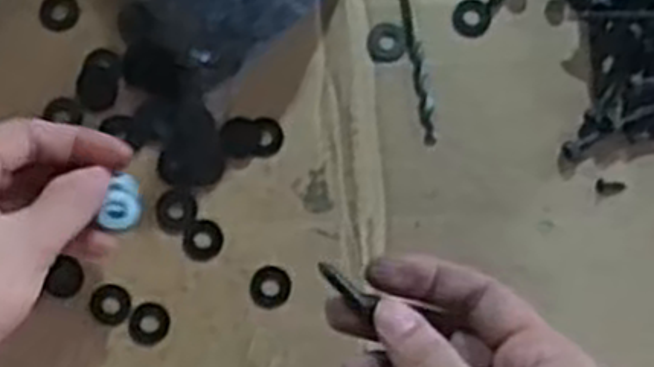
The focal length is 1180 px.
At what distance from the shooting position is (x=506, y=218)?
55.7 cm

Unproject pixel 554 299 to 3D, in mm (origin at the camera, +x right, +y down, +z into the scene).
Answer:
(106, 54, 548)

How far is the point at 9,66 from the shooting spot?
0.56 metres

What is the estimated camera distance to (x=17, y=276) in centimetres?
43.7

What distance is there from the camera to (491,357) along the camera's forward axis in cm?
43.8

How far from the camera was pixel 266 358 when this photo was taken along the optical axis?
1.750ft

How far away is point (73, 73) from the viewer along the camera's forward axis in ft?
1.84

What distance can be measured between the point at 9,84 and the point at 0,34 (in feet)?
0.08

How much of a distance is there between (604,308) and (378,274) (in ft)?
0.52

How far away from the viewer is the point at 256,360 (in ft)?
1.75

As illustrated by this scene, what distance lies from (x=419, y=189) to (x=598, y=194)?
8.5cm

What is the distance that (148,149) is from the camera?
554mm

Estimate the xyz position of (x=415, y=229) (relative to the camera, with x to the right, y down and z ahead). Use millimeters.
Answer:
(42, 21, 553)

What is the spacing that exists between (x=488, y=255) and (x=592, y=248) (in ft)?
0.16

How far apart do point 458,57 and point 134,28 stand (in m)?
0.16

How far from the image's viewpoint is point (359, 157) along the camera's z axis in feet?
1.82

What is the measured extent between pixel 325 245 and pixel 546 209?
0.11m

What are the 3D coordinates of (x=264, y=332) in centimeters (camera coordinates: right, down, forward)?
(-2.8, 6.8, 53.6)
